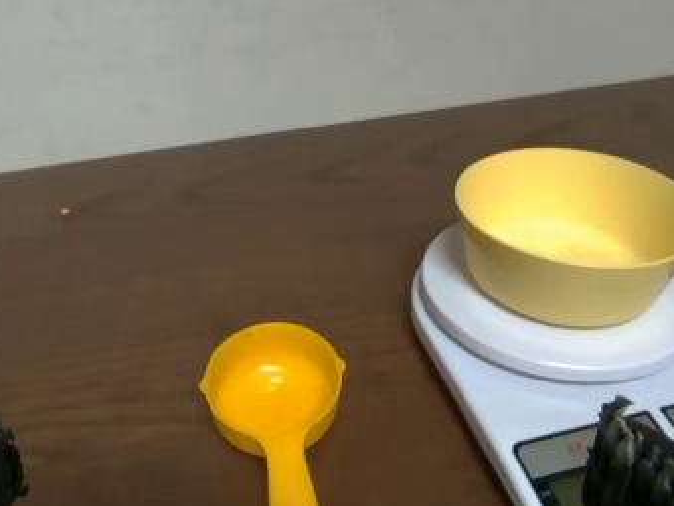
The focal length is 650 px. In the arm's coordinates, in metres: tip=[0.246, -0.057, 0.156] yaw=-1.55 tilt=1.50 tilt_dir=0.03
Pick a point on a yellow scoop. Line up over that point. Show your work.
Yellow scoop: pixel (269, 386)
Spot straight below the gripper: below the image
Gap right in the image ~ -0.028 m
Gap up in the image ~ 0.179 m
Image right, in the arm's axes = (cos(yaw), sin(yaw)) = (cos(-1.55), sin(-1.55)) = (0.021, -1.000)
Image up, in the arm's axes = (-sin(yaw), cos(yaw)) = (1.000, 0.021)
Move = gap right * image right + gap up * image up = -0.028 * (0.021, -1.000) + 0.179 * (1.000, 0.021) = (0.178, 0.032) m
Goal = tip + move = (0.246, -0.057) + (0.178, 0.032) = (0.424, -0.025) m
Distance to move = sqrt(0.178**2 + 0.032**2) = 0.181 m
Already lined up (within 0.02 m)? 0.181 >= 0.02, so no
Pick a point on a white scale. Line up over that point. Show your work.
White scale: pixel (532, 374)
Spot straight below the gripper: below the image
Gap right in the image ~ 0.097 m
Gap up in the image ~ 0.157 m
Image right, in the arm's axes = (cos(yaw), sin(yaw)) = (cos(-1.55), sin(-1.55)) = (0.021, -1.000)
Image up, in the arm's axes = (-sin(yaw), cos(yaw)) = (1.000, 0.021)
Move = gap right * image right + gap up * image up = 0.097 * (0.021, -1.000) + 0.157 * (1.000, 0.021) = (0.159, -0.094) m
Goal = tip + move = (0.246, -0.057) + (0.159, -0.094) = (0.405, -0.151) m
Distance to move = sqrt(0.159**2 + (-0.094)**2) = 0.185 m
Already lined up (within 0.02 m)? 0.185 >= 0.02, so no
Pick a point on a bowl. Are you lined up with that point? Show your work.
Bowl: pixel (586, 226)
Spot straight below the gripper: below the image
Gap right in the image ~ 0.152 m
Gap up in the image ~ 0.251 m
Image right, in the arm's axes = (cos(yaw), sin(yaw)) = (cos(-1.55), sin(-1.55)) = (0.021, -1.000)
Image up, in the arm's axes = (-sin(yaw), cos(yaw)) = (1.000, 0.021)
Move = gap right * image right + gap up * image up = 0.152 * (0.021, -1.000) + 0.251 * (1.000, 0.021) = (0.254, -0.147) m
Goal = tip + move = (0.246, -0.057) + (0.254, -0.147) = (0.500, -0.204) m
Distance to move = sqrt(0.254**2 + (-0.147)**2) = 0.293 m
Lined up (within 0.02 m)? 0.293 >= 0.02, so no
